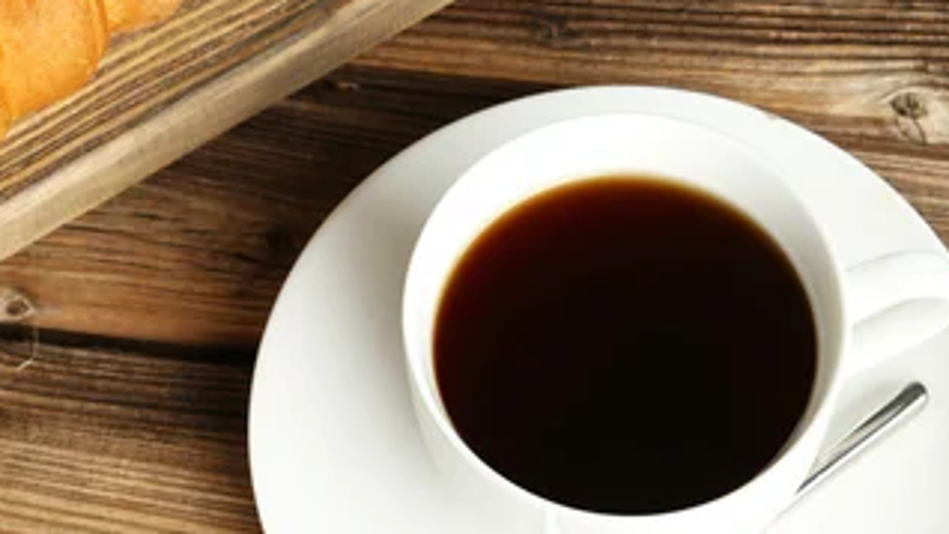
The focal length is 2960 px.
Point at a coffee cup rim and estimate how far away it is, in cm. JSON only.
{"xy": [535, 144], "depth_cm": 60.3}
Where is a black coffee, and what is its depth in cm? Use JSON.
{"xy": [625, 347], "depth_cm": 59.9}
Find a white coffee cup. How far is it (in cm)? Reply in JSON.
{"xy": [780, 210], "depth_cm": 59.5}
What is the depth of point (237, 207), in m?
0.688
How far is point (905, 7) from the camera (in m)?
0.719
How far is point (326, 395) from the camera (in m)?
0.620
